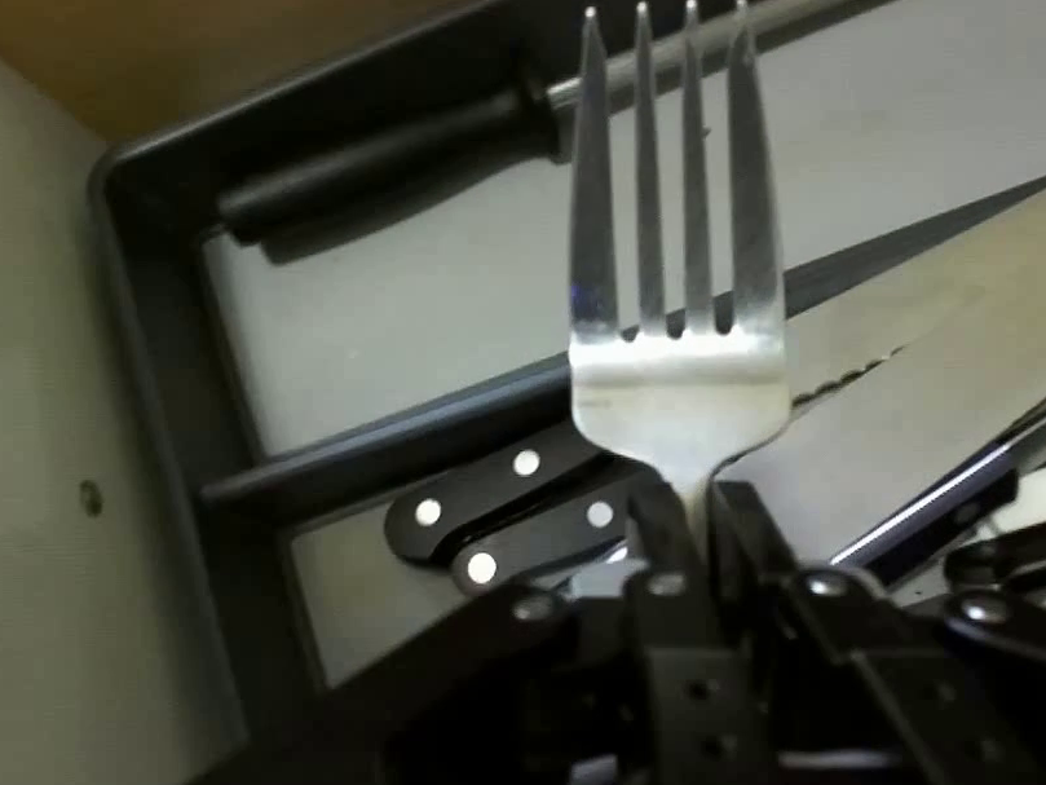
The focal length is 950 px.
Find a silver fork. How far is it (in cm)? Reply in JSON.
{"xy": [679, 393], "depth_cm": 15.8}
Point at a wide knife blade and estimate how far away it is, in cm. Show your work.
Pixel: (886, 439)
Endpoints: (975, 301), (1044, 398)
Size in pixels = sqrt((1044 - 975)^2 + (398 - 301)^2) = 119 px
True size ≈ 3.2 cm
Distance from the camera = focal length * true size / size in pixels = 950 * 3.2 / 119 = 25.5 cm
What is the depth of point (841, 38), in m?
0.306
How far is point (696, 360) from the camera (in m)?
0.158
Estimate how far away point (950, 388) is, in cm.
26.4
